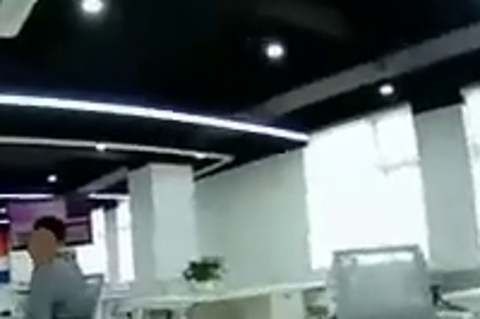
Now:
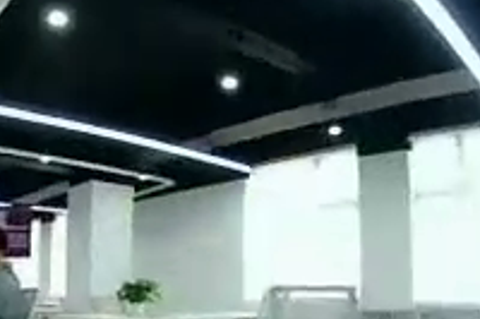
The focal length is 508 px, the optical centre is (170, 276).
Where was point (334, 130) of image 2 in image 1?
[386, 90]
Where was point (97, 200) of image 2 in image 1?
[157, 182]
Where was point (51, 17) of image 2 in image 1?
[86, 5]
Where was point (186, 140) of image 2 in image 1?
[238, 113]
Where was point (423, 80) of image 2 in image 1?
[467, 31]
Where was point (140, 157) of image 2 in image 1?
[195, 135]
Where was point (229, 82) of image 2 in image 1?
[274, 51]
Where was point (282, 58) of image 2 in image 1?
[323, 22]
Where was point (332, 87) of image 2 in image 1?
[378, 46]
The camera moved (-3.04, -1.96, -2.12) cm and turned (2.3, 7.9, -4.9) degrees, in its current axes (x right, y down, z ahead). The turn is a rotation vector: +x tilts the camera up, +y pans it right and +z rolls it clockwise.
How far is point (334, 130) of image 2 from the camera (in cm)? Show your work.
In image 1: (386, 90)
Lens distortion: too large to triangulate
Depth by eye ≈ 481.3 cm
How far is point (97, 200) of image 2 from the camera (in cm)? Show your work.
In image 1: (157, 182)
Lens distortion: small
Without the rotation = (157, 182) rotated by (-2.3, -7.9, 4.9) degrees = (94, 198)
Shift in x = 94 - 97 = -3 px, too small to triangulate
Depth by eye ≈ 568.0 cm
